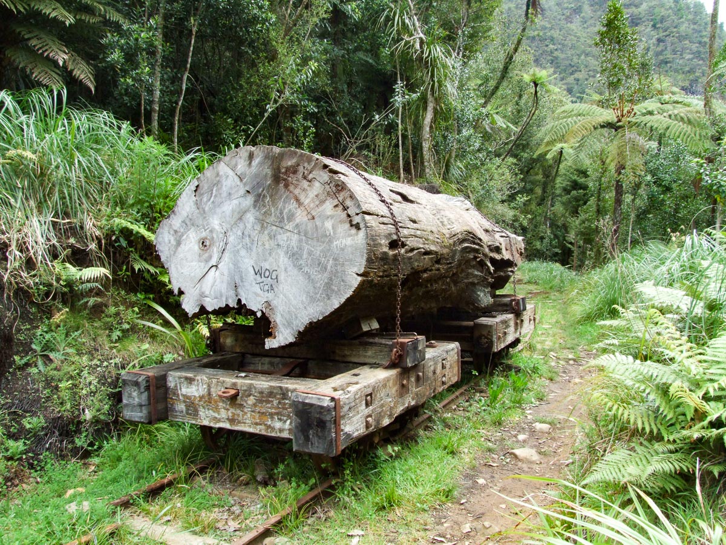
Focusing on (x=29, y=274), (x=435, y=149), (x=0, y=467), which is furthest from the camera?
(x=435, y=149)

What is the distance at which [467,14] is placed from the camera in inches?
550

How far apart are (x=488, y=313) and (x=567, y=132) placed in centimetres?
810

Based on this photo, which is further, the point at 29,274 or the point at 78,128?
the point at 78,128

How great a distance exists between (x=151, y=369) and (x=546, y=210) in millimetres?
23661

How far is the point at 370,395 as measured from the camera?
2.45 meters

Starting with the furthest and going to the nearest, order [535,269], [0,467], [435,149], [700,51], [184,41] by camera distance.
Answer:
[700,51] > [535,269] > [435,149] > [184,41] > [0,467]

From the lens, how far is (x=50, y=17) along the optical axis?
5.13m

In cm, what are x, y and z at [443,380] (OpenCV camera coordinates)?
(53, 72, 327)

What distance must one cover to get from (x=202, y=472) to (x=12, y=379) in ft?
4.81

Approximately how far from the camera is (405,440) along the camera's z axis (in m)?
3.23

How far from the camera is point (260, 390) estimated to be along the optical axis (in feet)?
8.17

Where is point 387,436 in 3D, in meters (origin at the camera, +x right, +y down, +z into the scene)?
(0.15, 1.03, 3.08)

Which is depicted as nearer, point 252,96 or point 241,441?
point 241,441

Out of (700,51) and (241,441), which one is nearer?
(241,441)

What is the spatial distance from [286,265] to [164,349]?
71.6 inches

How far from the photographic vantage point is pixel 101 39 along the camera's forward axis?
20.8 ft

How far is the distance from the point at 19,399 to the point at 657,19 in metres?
55.6

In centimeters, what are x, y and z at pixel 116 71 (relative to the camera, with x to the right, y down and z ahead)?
(-326, -265, 649)

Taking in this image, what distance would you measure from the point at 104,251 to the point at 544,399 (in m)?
4.02

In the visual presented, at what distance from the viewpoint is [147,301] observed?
4090 millimetres

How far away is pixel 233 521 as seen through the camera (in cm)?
241

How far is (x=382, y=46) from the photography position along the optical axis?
10602mm
